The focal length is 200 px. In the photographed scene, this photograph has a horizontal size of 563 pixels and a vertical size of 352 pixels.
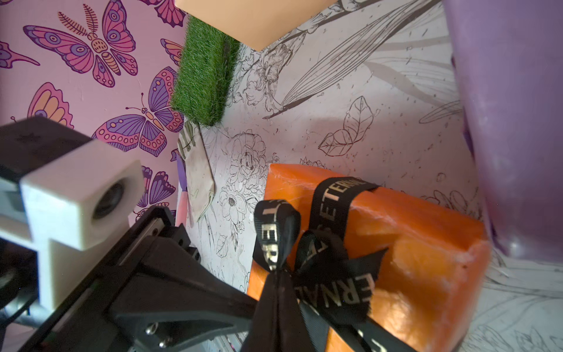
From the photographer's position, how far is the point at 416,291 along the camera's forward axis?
8.8cm

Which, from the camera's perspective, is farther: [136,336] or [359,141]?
[359,141]

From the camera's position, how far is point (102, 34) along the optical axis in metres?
0.514

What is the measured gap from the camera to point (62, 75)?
1.575 ft

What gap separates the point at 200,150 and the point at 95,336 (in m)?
0.414

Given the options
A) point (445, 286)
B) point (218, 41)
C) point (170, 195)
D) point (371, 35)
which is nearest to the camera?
point (445, 286)

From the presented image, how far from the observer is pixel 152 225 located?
15.0cm

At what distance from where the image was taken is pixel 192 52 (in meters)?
0.445

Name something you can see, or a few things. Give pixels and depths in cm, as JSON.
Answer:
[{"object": "black ribbon bow", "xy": [332, 274], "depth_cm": 10.2}]

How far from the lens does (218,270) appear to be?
405 mm

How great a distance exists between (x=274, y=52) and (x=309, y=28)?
6.4 cm

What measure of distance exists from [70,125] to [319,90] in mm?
638

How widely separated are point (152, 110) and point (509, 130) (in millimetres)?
735

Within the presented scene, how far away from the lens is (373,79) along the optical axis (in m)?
0.186

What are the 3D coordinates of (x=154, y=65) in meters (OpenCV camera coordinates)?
(-0.367, -0.302, 0.598)

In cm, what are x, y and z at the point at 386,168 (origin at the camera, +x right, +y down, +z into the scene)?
(9.7, -0.3, 17.4)

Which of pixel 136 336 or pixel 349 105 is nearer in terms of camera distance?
pixel 136 336

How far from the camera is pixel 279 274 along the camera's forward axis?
90mm
